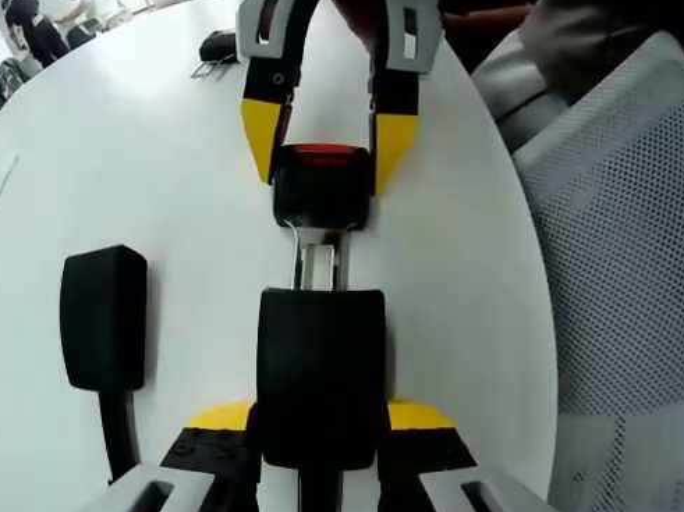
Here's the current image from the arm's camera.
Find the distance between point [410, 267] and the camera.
About 6.0 inches.
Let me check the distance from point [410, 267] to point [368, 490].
About 4.6 inches.
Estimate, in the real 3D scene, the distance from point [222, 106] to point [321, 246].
About 5.8 inches.
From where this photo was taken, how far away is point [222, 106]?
About 7.8 inches.
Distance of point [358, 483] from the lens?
About 4.3 inches.
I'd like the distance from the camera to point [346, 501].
About 4.1 inches.
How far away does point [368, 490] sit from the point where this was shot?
About 4.3 inches.
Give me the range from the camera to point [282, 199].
About 5.6 inches.
